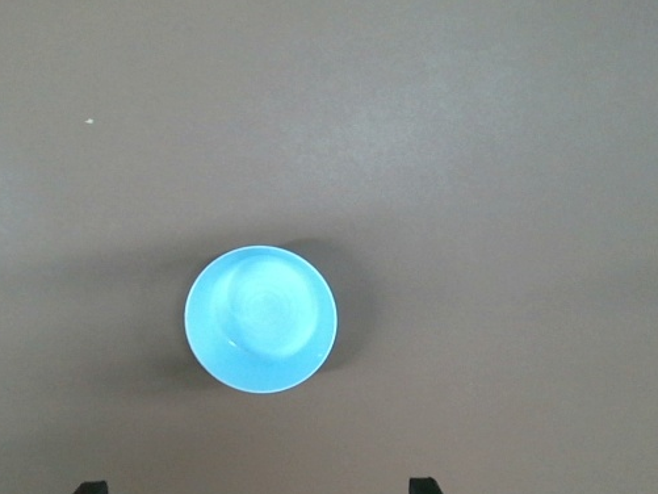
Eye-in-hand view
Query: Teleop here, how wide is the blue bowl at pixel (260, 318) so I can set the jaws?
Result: about 125 millimeters
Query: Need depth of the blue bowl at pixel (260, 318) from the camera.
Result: about 448 millimeters
